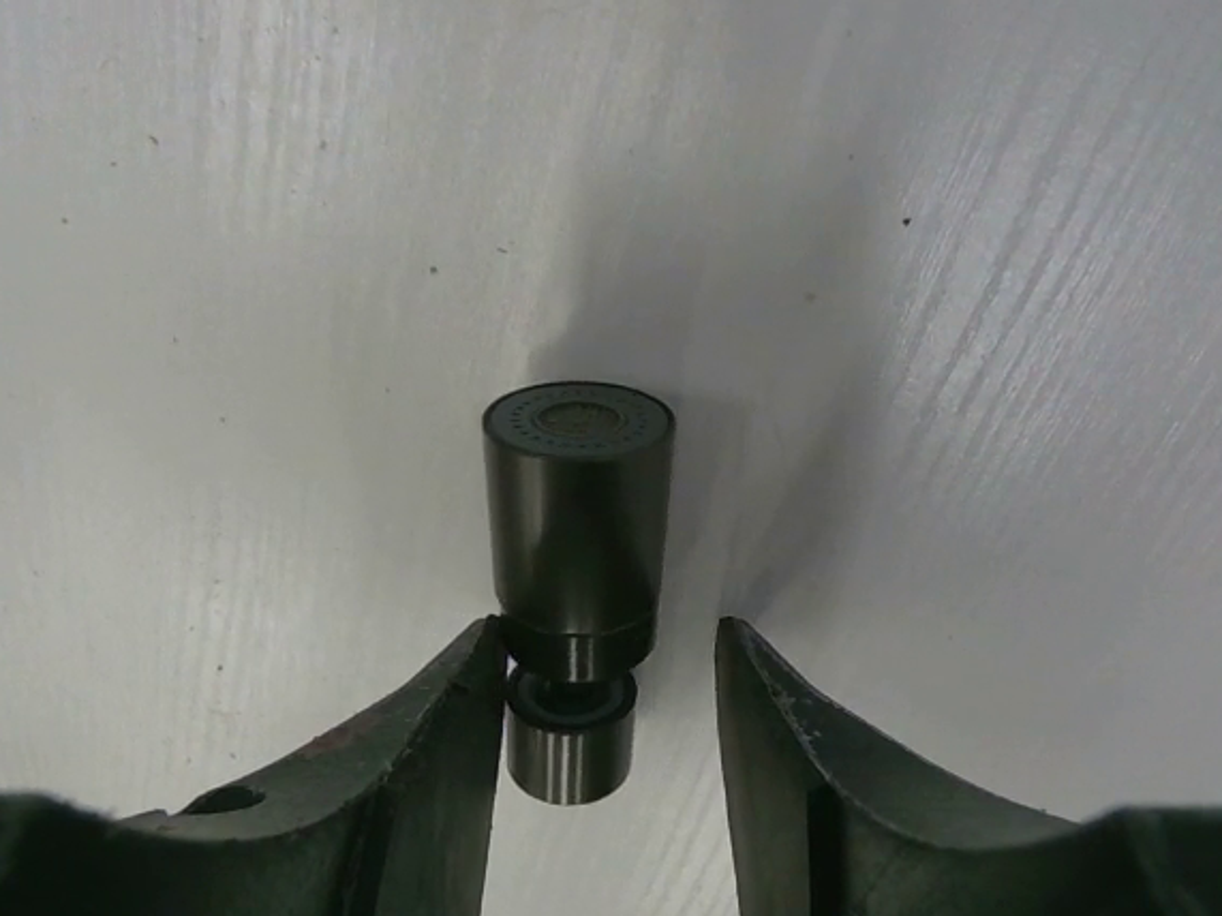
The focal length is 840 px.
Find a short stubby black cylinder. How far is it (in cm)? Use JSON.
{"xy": [576, 450], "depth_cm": 11.1}
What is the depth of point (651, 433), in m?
0.116
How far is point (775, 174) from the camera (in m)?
0.114
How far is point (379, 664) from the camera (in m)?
0.170
